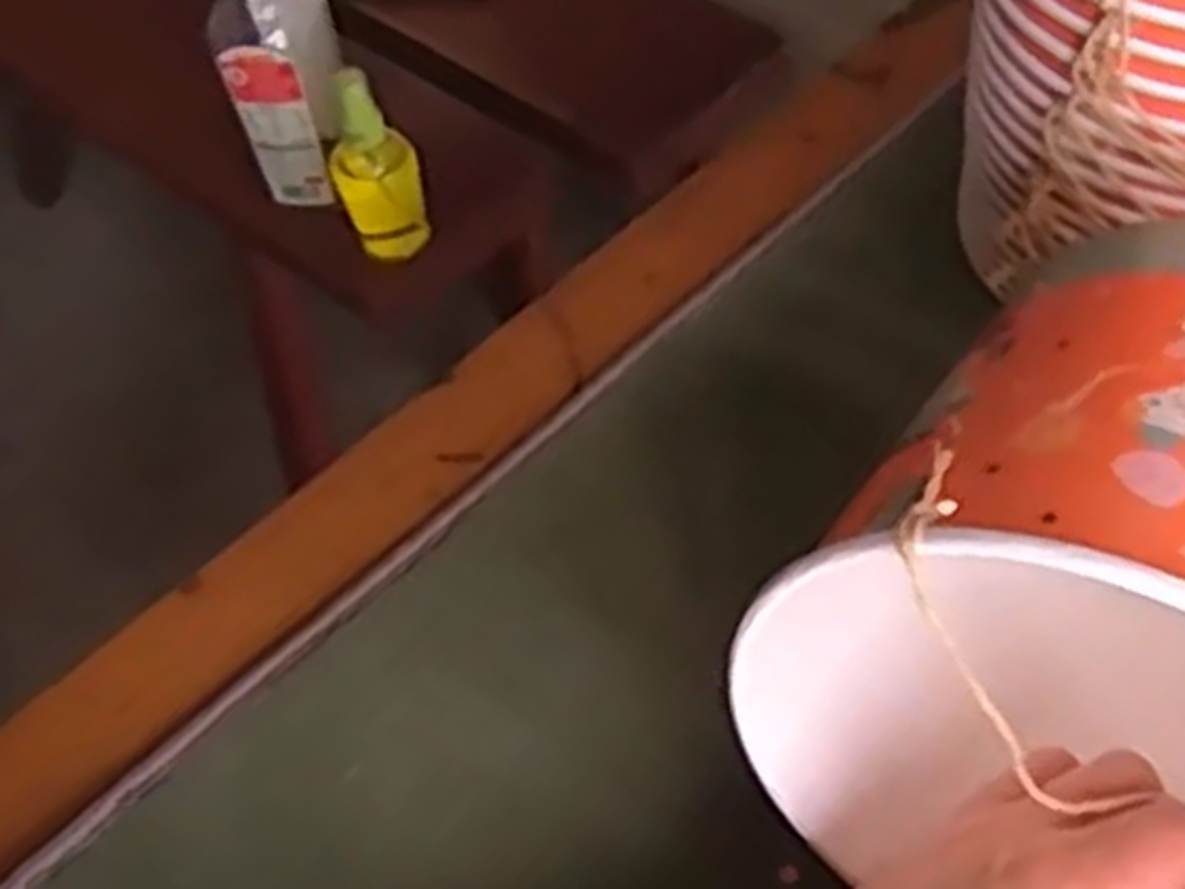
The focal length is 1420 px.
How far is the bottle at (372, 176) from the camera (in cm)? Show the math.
Edges: (340, 68), (405, 262)
Real size ≈ 11.9 cm
Size in the image = √((405 - 340)² + (262 - 68)²) = 205 px
Distance = focal length · real size / size in the image = 1420 · 11.9 / 205 = 82.4 cm
